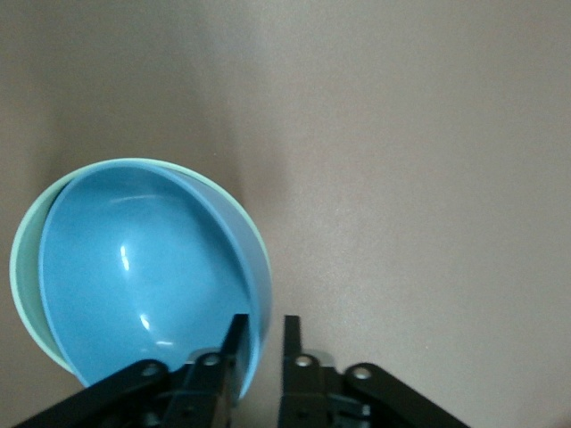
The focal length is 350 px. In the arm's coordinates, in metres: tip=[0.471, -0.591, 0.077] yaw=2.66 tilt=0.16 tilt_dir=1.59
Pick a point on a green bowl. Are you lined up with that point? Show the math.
Green bowl: at (15, 277)
Going straight down, the gripper lands at: (266, 335)
Offset right in the image: about -0.123 m
Offset up in the image: about 0.033 m
Image right, in the arm's axes = (cos(yaw), sin(yaw)) = (cos(2.66), sin(2.66)) = (-0.886, 0.463)
Image up, in the arm's axes = (-sin(yaw), cos(yaw)) = (-0.463, -0.886)
Move = offset right * image right + offset up * image up = -0.123 * (-0.886, 0.463) + 0.033 * (-0.463, -0.886) = (0.094, -0.086) m
Target = tip + move = (0.471, -0.591) + (0.094, -0.086) = (0.565, -0.677) m
Length of the move = sqrt(0.094^2 + (-0.086)^2) = 0.127 m
Lined up (within 0.02 m)? 0.127 >= 0.02, so no
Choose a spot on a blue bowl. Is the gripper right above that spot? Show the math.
Blue bowl: at (134, 268)
Going straight down, the gripper lands at: (266, 335)
Offset right in the image: about -0.077 m
Offset up in the image: about 0.023 m
Image right, in the arm's axes = (cos(yaw), sin(yaw)) = (cos(2.66), sin(2.66)) = (-0.886, 0.463)
Image up, in the arm's axes = (-sin(yaw), cos(yaw)) = (-0.463, -0.886)
Move = offset right * image right + offset up * image up = -0.077 * (-0.886, 0.463) + 0.023 * (-0.463, -0.886) = (0.058, -0.056) m
Target = tip + move = (0.471, -0.591) + (0.058, -0.056) = (0.529, -0.647) m
Length of the move = sqrt(0.058^2 + (-0.056)^2) = 0.081 m
Lined up (within 0.02 m)? 0.081 >= 0.02, so no
